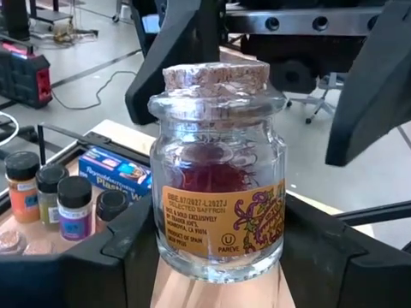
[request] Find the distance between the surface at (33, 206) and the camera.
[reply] Approx. 0.413 meters.
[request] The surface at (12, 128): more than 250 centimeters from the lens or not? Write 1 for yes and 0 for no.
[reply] 0
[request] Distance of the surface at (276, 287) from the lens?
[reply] Approx. 0.499 meters.
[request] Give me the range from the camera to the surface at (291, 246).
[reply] Approx. 0.085 meters.
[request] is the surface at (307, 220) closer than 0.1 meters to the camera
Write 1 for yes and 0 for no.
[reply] 1
